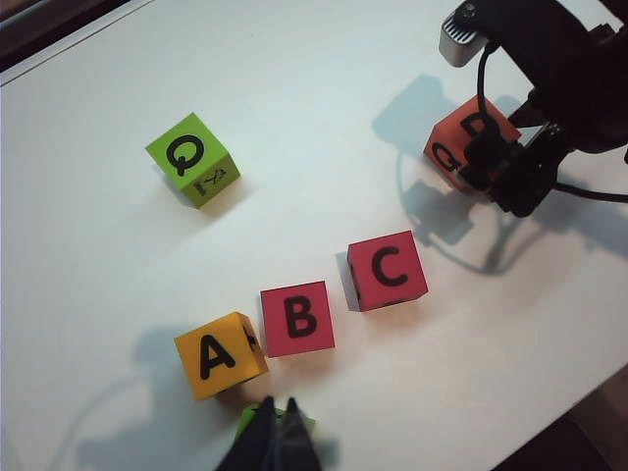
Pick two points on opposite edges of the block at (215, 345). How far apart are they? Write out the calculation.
Actual size: about 4.9 cm
Edge pixels: (206, 324), (233, 385)
Size in the image = sqrt((233 - 206)^2 + (385 - 324)^2) = 67 px
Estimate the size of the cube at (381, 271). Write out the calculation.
Actual size: about 5.4 cm
Edge pixels: (352, 279), (419, 262)
Size in the image = sqrt((419 - 352)^2 + (279 - 262)^2) = 69 px
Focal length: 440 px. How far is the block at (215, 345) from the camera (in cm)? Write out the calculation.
Distance from the camera = focal length * actual size / size in the image = 440 * 4.9 / 67 = 32.2 cm
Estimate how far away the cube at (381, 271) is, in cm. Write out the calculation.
Distance from the camera = focal length * actual size / size in the image = 440 * 5.4 / 69 = 34.4 cm
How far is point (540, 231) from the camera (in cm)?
39.8
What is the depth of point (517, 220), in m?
0.401
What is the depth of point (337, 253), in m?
0.400
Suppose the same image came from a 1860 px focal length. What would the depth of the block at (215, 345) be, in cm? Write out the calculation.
Distance from the camera = focal length * actual size / size in the image = 1860 * 4.9 / 67 = 136.0 cm
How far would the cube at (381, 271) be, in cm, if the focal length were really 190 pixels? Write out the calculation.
Distance from the camera = focal length * actual size / size in the image = 190 * 5.4 / 69 = 14.9 cm
